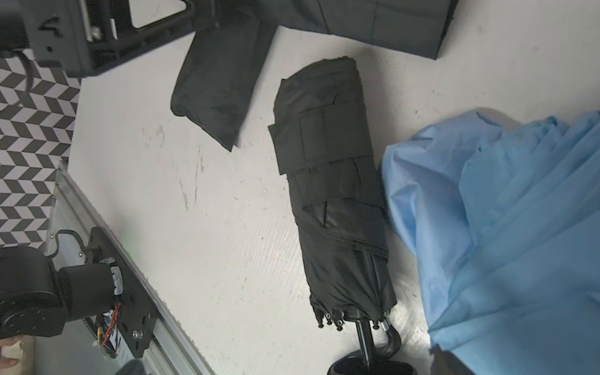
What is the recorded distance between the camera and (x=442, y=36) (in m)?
0.186

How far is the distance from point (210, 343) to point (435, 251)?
0.224 metres

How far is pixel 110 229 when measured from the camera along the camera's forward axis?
1.365 ft

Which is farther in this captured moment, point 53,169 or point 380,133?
point 53,169

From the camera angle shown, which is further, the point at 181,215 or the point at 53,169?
the point at 53,169

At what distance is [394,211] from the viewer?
0.179 m

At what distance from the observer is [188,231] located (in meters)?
0.320

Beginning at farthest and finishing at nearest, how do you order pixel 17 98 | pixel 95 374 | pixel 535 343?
pixel 17 98 > pixel 95 374 > pixel 535 343

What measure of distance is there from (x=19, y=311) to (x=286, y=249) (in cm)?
26.3

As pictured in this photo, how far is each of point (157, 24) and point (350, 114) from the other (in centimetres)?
13.9

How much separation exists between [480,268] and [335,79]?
11.6 cm

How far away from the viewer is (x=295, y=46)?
0.821 feet

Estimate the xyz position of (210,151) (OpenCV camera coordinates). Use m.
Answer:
(-0.087, -0.033, 0.305)

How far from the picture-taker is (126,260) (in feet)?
1.254

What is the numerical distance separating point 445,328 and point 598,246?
0.054m

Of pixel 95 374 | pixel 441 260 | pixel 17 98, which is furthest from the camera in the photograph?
pixel 17 98

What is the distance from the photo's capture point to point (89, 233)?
45.4 centimetres

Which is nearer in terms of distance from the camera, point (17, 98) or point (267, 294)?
point (267, 294)

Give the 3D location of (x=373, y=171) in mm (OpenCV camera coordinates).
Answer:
(39, -8, 184)

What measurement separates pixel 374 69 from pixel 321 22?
0.045 meters

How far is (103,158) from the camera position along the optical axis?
43.5cm

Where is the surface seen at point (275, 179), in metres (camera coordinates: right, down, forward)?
(-0.020, -0.006, 0.260)

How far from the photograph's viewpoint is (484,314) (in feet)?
0.413
